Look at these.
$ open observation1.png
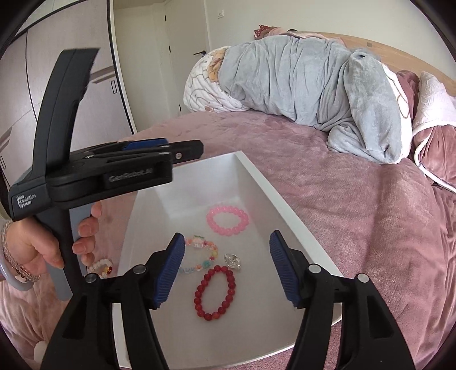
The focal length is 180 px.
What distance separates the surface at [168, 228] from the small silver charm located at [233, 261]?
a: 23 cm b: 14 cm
b
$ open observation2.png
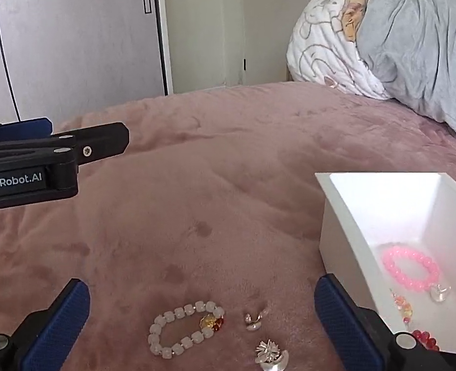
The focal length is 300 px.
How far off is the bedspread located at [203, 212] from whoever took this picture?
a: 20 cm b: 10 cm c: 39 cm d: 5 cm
c
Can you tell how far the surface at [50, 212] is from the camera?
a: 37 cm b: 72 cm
a
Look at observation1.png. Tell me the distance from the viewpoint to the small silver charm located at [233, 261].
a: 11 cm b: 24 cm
b
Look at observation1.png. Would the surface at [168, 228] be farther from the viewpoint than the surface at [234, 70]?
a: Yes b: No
b
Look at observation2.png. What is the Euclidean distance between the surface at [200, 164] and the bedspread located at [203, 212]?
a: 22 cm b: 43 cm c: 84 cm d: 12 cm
d
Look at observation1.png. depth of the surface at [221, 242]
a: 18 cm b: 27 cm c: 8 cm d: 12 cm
b
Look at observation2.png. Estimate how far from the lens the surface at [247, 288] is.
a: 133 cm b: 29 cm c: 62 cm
b
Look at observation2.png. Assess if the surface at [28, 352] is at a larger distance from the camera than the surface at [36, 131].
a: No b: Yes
a
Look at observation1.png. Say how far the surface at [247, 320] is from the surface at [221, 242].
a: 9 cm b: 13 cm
b
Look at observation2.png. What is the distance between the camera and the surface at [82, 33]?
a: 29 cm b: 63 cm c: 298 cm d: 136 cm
d
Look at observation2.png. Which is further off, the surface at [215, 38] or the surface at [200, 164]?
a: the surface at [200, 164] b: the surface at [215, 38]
b
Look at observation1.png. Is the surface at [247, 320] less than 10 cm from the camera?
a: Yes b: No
b
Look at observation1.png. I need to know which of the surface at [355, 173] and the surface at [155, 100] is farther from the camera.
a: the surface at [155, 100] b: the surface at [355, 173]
a
